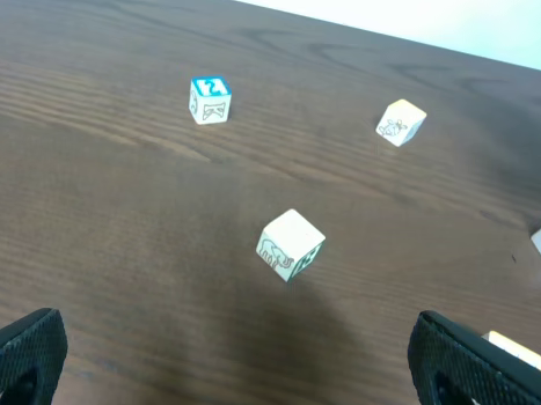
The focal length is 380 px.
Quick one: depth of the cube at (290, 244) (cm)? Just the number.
23.4

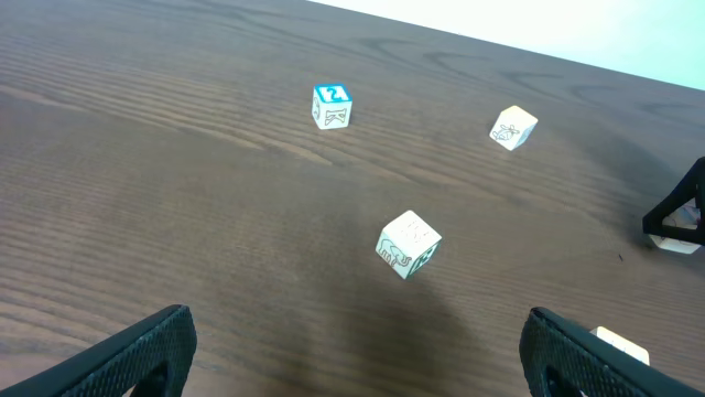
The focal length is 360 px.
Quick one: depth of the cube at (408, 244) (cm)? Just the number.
23.4

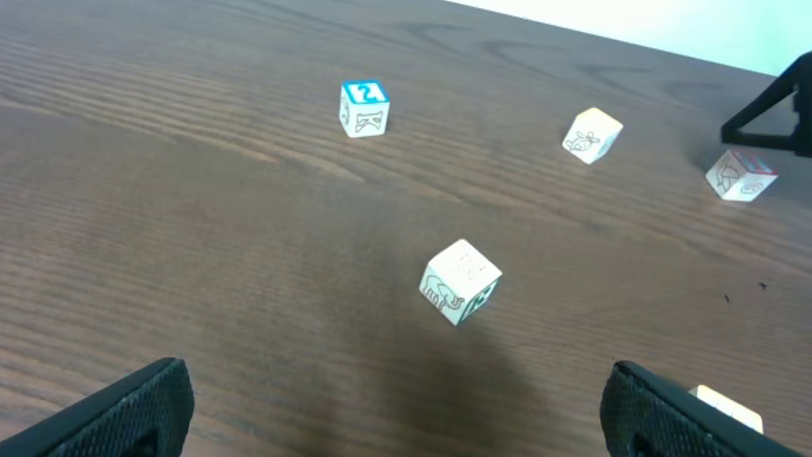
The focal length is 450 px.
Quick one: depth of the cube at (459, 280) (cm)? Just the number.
23.5

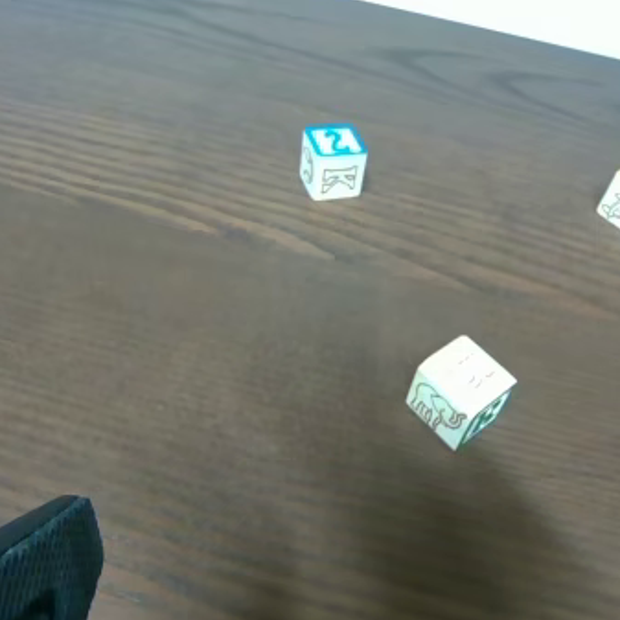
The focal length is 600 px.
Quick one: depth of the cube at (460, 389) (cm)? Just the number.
23.5

